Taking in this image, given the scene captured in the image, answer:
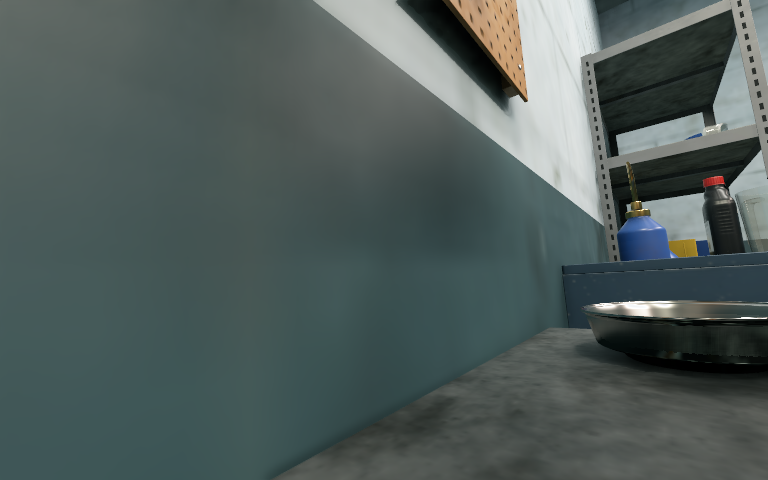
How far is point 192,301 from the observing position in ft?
0.399

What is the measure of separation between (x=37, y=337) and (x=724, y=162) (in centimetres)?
194.5

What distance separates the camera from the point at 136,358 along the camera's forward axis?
0.107 m

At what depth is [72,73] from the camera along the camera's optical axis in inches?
4.07

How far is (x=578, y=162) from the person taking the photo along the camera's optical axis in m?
0.944

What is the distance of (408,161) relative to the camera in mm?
247

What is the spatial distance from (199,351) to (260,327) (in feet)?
0.082

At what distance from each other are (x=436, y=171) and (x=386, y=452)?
20.6 cm

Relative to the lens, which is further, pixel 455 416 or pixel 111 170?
pixel 455 416

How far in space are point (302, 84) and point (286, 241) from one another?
8.6 cm

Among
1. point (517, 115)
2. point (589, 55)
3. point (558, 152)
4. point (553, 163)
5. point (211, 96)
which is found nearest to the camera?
point (211, 96)

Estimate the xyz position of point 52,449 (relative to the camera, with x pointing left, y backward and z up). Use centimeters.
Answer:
(9.1, -9.0, -5.8)

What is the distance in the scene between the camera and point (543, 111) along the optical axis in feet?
2.169

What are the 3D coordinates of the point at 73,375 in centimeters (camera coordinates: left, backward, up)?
(9.0, -9.5, -3.9)

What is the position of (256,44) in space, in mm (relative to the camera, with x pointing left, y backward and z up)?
(61, -157, 93)

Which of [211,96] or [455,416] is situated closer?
[211,96]

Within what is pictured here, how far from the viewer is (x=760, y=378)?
0.217 m

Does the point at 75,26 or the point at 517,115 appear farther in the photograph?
the point at 517,115

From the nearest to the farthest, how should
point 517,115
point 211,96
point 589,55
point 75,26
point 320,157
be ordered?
point 75,26
point 211,96
point 320,157
point 517,115
point 589,55

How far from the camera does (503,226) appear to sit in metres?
0.388

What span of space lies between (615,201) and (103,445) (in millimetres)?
2263

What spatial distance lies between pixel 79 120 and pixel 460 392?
0.772ft

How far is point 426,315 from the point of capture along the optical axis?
240mm
